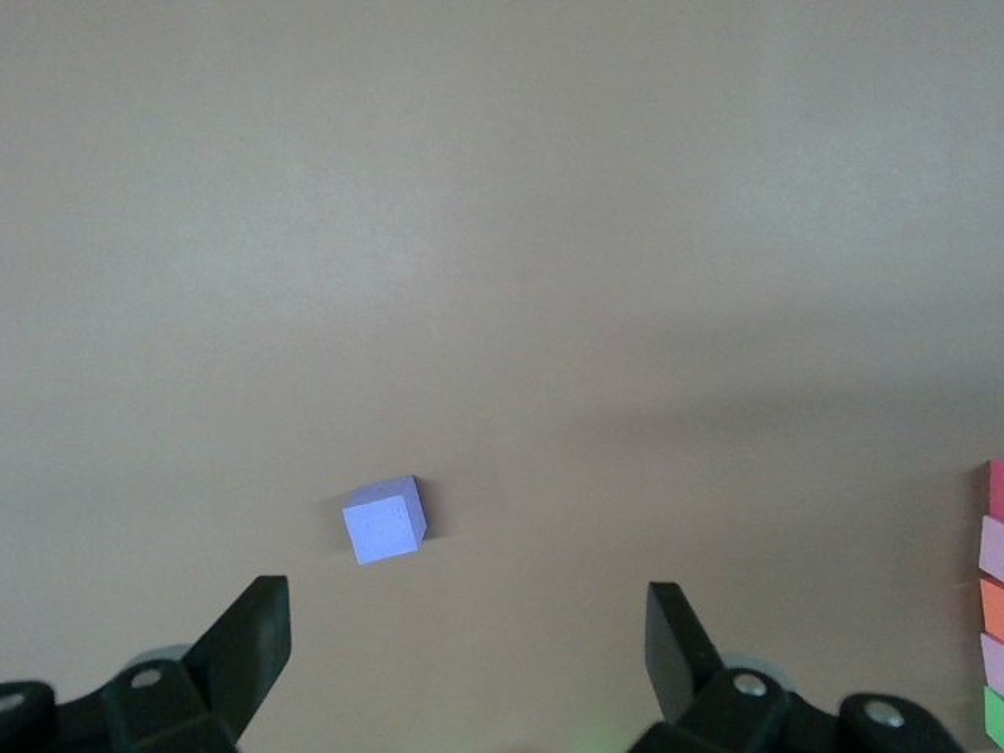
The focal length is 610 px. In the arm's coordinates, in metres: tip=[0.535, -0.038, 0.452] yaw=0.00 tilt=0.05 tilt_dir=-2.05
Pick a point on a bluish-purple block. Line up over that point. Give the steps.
Bluish-purple block: pixel (385, 518)
Spot straight below the gripper: (508, 382)
Error right in the image ≈ -0.120 m
Error up in the image ≈ -0.122 m
Image right, in the arm's axes = (cos(yaw), sin(yaw)) = (cos(0.00), sin(0.00)) = (1.000, 0.000)
Image up, in the arm's axes = (-sin(yaw), cos(yaw)) = (0.000, 1.000)
Move = error right × image right + error up × image up = -0.120 × (1.000, 0.000) + (-0.122) × (0.000, 1.000) = (-0.120, -0.122) m
Target = tip + move = (0.535, -0.038) + (-0.120, -0.122) = (0.415, -0.160) m
Length of the move = √((-0.120)² + (-0.122)²) = 0.171 m
Lined up before moving (within 0.02 m)? 0.171 ≥ 0.02, so no
